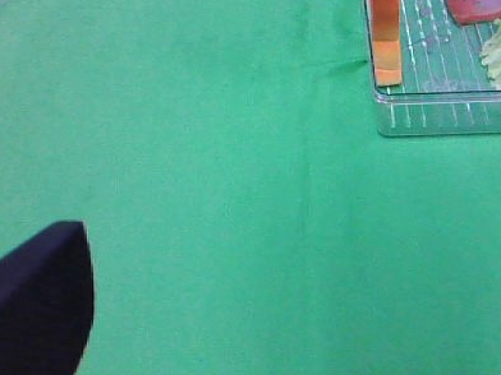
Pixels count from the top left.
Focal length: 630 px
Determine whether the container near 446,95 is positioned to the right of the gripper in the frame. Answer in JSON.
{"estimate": true}
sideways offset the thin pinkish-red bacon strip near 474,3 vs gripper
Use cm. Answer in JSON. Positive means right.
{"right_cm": 14.8}
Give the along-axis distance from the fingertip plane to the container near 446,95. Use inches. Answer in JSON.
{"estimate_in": 10.8}
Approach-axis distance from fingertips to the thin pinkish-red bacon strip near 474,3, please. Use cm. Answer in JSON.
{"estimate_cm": 41.2}
